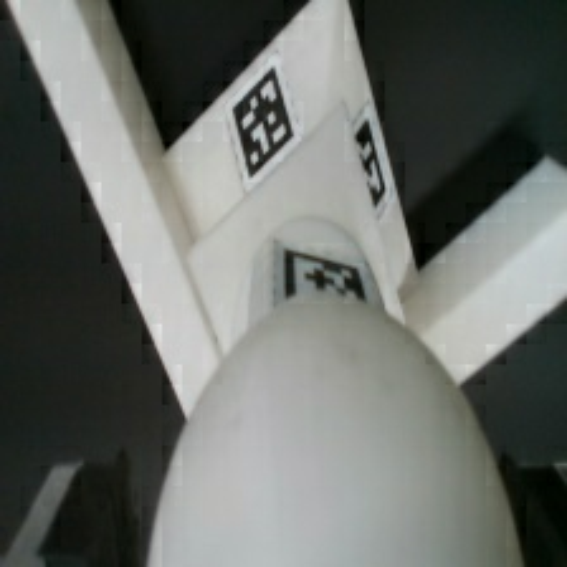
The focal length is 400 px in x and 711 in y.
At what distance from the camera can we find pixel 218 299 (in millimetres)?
127

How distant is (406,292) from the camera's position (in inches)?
7.30

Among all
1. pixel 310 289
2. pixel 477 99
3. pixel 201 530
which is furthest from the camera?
pixel 477 99

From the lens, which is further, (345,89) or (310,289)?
(345,89)

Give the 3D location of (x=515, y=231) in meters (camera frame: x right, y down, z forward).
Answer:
(0.096, -0.011, 0.170)

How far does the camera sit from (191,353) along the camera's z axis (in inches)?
6.62

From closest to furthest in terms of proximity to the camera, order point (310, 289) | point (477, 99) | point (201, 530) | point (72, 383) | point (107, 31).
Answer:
point (201, 530) → point (310, 289) → point (107, 31) → point (477, 99) → point (72, 383)

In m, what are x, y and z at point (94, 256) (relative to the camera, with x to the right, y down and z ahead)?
(-0.091, -0.006, 0.189)

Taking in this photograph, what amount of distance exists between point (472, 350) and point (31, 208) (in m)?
0.199

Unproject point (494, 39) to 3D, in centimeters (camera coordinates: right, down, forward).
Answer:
(9.0, -5.8, 17.4)

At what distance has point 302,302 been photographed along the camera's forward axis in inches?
2.61

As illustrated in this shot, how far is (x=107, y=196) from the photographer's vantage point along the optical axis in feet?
0.498

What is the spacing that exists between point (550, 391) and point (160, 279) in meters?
0.200

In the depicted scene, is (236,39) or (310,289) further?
(236,39)

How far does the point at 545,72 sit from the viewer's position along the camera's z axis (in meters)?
0.177

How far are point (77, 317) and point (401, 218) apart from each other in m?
0.157

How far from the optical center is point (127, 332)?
0.650 ft

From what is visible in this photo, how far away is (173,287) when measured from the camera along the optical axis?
0.529 ft

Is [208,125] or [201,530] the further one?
[208,125]

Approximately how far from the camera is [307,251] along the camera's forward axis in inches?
4.23

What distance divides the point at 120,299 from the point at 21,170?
53 millimetres

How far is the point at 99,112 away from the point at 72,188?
0.161ft

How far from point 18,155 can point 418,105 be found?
17.9 cm
